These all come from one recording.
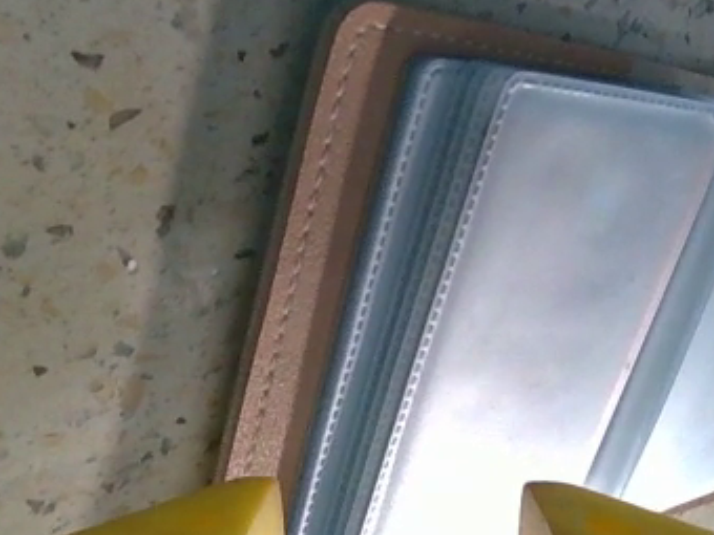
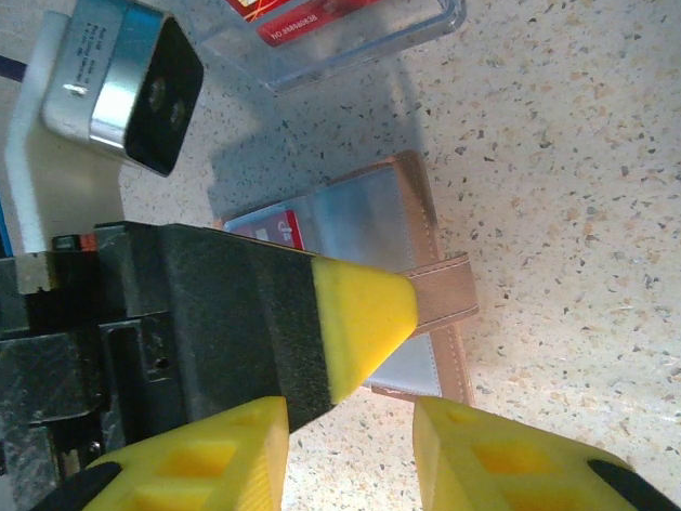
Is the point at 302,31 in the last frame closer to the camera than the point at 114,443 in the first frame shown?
No.
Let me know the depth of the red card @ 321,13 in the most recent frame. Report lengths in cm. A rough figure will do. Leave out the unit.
19
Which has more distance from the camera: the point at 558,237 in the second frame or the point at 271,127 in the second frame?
point at 271,127 in the second frame
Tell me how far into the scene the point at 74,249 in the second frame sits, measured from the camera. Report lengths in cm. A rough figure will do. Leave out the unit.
12
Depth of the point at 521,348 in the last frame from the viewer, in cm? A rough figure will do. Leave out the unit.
17
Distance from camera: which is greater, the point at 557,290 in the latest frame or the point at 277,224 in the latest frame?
point at 277,224 in the latest frame
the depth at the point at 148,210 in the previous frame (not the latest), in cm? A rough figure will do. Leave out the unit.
10
